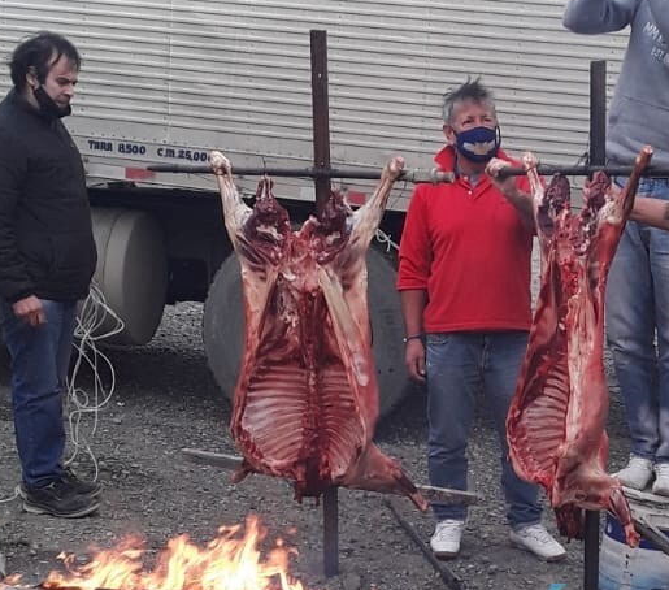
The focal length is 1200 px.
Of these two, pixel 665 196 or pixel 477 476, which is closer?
pixel 665 196

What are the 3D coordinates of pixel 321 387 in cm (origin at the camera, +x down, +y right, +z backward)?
(32, -4, -414)

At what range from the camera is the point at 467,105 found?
4733 millimetres

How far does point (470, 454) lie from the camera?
6986 millimetres

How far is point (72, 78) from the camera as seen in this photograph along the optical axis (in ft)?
17.9

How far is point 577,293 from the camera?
3.88 meters

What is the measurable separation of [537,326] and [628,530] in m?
0.75

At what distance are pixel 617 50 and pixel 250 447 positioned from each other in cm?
341

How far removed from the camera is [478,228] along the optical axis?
4.86 m

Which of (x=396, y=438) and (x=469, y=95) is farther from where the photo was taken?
(x=396, y=438)

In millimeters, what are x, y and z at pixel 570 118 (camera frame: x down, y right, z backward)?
(-977, 1310, -6569)

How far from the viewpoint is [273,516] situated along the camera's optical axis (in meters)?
5.82

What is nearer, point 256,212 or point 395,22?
point 256,212

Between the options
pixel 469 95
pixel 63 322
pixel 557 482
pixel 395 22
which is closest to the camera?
pixel 557 482

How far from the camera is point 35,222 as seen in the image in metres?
5.52

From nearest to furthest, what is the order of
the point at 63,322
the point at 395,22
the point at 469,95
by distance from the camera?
1. the point at 469,95
2. the point at 63,322
3. the point at 395,22

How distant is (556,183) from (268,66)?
132 inches

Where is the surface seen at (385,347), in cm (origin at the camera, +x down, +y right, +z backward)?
(31, 30, -707)

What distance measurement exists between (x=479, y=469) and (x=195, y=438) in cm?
167

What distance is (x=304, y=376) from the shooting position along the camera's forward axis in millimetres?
4152

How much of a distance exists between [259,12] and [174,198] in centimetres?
141

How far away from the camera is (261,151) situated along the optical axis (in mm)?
7051

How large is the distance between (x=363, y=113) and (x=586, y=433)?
11.3ft
